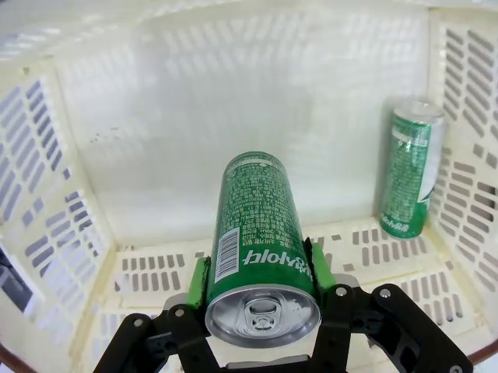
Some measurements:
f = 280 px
[request] Estimate how far from the lens the green can is. (Unit: inches) Return JSON.
[reply] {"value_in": 5.3}
[request] Estimate how far from the lens the basket is. (Unit: inches) Return JSON.
[reply] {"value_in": 9.6}
[request] Give me the width of the green can, please. (Unit: inches) Return JSON.
[reply] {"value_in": 1.8}
[request] How much distance lies between the basket at (234, 116) and the green can at (261, 225), point to point (inches)? Return JSON.
[reply] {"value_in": 5.4}
